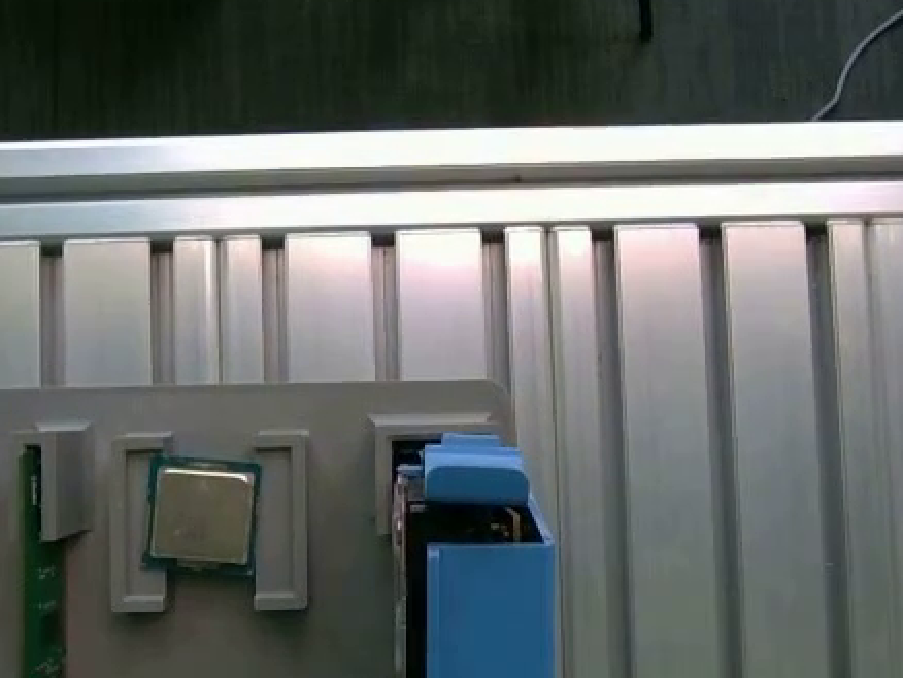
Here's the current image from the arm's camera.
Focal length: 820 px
In this photo, the way the square metal-capped chip at x=201, y=514 must go, left or right, to reach the thin green memory stick at x=42, y=631 is left.
Toward the square metal-capped chip at x=201, y=514, the thin green memory stick at x=42, y=631 must move in the image in this vertical direction: up.
